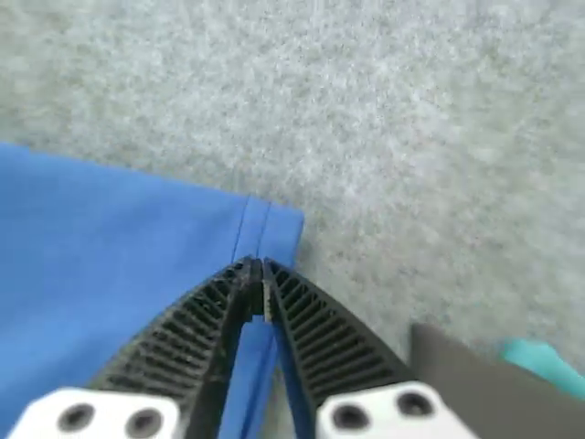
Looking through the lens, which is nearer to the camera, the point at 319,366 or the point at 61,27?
the point at 319,366

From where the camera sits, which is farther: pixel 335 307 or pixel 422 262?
pixel 422 262

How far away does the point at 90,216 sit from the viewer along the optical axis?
14.3 centimetres

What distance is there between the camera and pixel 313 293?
0.371 feet

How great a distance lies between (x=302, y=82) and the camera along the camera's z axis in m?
0.160

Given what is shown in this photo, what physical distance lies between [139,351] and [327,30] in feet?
0.430

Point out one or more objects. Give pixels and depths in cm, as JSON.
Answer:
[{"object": "blue shirt", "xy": [110, 248], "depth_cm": 14.4}]

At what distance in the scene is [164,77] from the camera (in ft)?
0.502

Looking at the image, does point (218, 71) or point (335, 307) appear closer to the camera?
point (335, 307)

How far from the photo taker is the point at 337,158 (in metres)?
0.163

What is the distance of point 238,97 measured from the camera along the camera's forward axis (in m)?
0.157

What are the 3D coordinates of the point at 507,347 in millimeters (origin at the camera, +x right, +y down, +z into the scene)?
(92, 56, 175)

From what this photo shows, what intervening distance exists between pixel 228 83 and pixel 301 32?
3.4 centimetres

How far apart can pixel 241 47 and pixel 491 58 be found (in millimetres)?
101

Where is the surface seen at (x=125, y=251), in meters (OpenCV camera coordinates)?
(-0.056, 0.012, 0.144)

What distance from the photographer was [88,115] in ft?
0.493

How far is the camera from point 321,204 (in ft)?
0.536

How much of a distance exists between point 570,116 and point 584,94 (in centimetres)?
1.1
